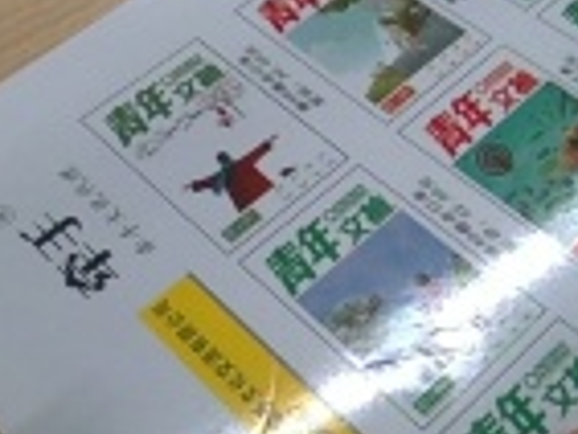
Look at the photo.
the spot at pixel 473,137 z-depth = 14 centimeters.
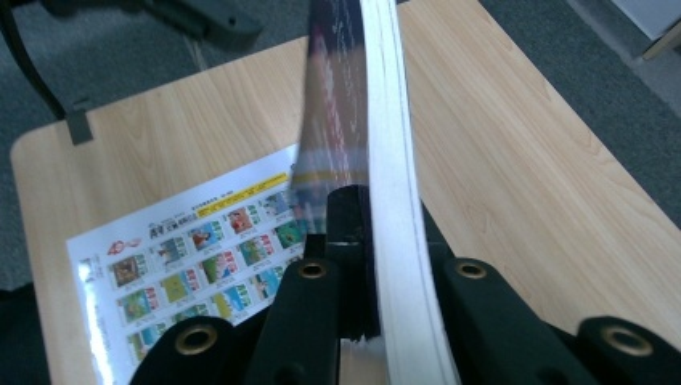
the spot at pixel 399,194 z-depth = 7 centimeters.
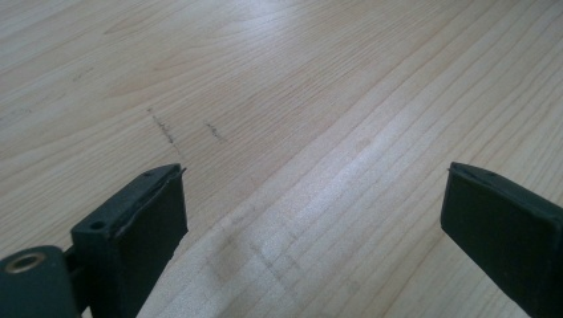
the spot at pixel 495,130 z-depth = 15 centimeters.
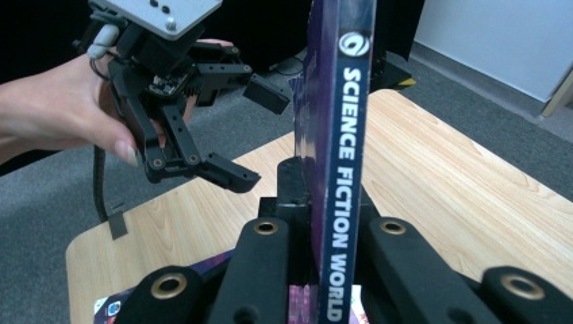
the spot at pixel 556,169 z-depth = 111 centimeters.
